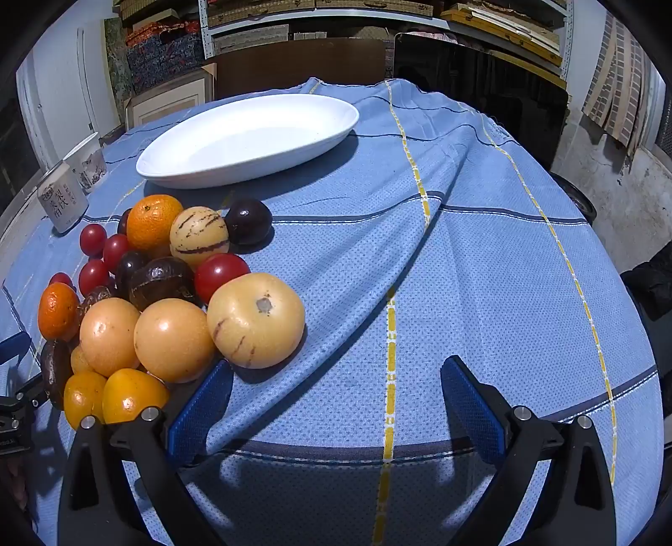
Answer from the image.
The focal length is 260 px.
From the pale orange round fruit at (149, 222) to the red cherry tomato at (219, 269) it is 7.1 centimetres.
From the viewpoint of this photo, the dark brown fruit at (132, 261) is 12.0 centimetres away.
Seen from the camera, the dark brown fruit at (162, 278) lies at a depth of 10.6 centimetres.
